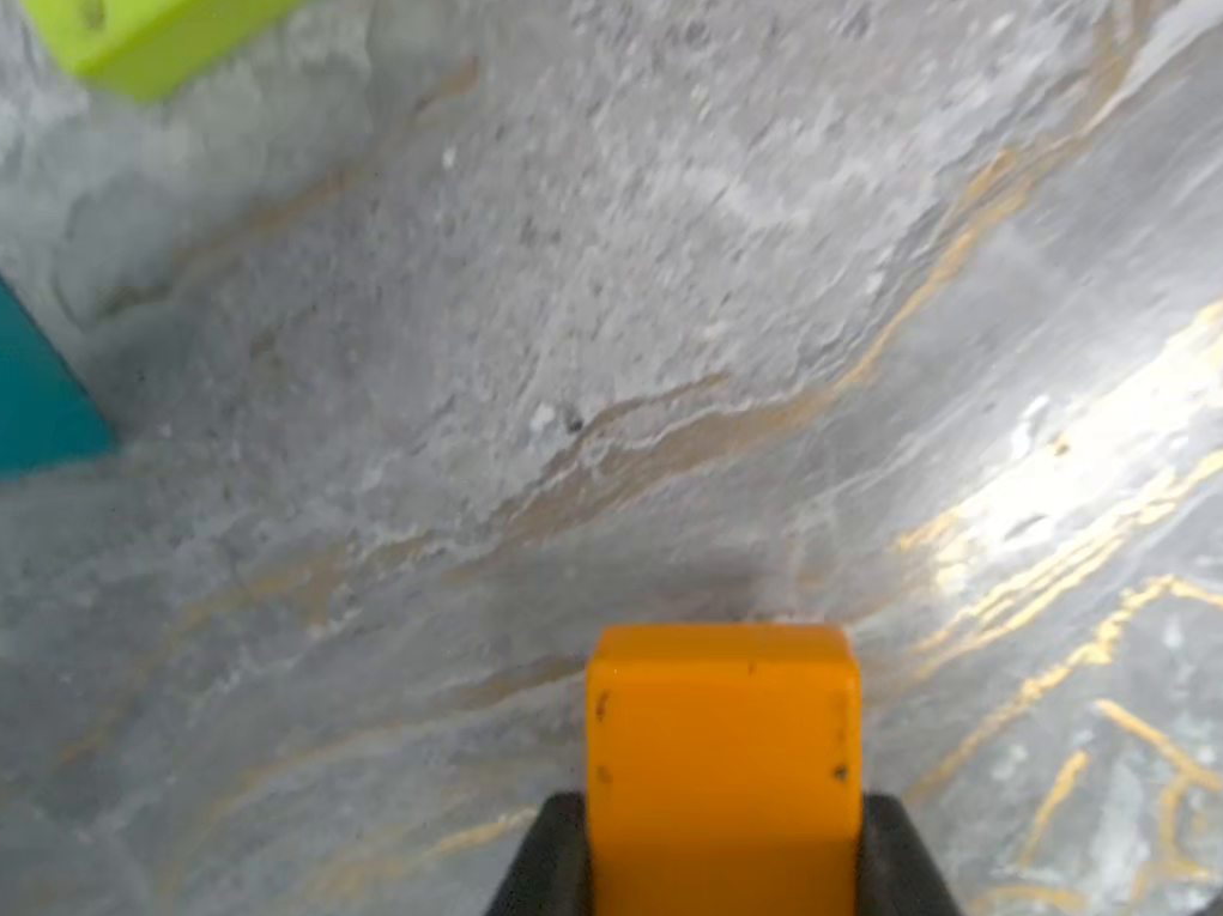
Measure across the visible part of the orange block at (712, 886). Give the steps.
Actual size ≈ 2.6 cm
Endpoints: (593, 886), (855, 886)
Size in the image = 855 − 593 = 262 px
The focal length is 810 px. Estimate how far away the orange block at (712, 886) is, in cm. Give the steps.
Distance from the camera = focal length × actual size / size in the image = 810 × 2.6 / 262 = 8.0 cm
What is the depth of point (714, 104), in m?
0.112
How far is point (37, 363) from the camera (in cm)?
11.3
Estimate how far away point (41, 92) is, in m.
0.115
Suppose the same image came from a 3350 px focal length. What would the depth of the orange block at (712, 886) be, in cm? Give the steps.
Distance from the camera = focal length × actual size / size in the image = 3350 × 2.6 / 262 = 33.2 cm
